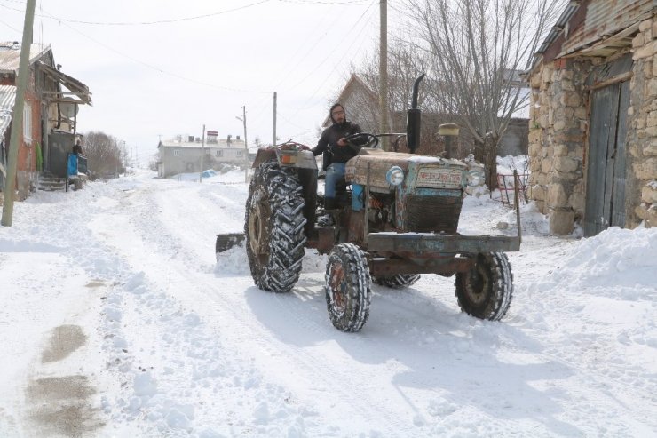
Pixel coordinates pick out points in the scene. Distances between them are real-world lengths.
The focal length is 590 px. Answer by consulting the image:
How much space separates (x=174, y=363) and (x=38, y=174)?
63.3 feet

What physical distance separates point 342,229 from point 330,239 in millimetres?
169

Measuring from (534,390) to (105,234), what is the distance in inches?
349

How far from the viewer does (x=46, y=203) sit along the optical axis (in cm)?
1714

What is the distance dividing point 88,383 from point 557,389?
302cm

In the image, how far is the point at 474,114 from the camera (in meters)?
15.8

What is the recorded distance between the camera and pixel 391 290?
672cm

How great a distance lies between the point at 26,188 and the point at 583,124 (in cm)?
1536

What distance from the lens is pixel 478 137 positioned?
15695mm

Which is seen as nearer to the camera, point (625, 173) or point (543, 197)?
point (625, 173)

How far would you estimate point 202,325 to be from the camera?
4961 millimetres

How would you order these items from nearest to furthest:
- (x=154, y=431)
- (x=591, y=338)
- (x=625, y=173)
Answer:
(x=154, y=431) → (x=591, y=338) → (x=625, y=173)

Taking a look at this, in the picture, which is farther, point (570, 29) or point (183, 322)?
point (570, 29)

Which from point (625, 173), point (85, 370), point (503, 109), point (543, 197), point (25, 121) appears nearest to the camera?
point (85, 370)

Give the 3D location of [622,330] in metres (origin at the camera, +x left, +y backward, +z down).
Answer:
(-2.49, -4.98, 0.94)

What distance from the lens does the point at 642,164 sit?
8016mm

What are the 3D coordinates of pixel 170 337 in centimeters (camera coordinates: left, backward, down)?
(124, -463, 93)

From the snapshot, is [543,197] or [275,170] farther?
[543,197]

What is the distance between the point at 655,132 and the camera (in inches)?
303

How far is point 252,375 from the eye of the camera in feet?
12.6

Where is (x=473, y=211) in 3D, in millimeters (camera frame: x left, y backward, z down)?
(-3533, -14352, -194)

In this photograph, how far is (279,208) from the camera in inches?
238

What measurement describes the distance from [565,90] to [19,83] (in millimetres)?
10588
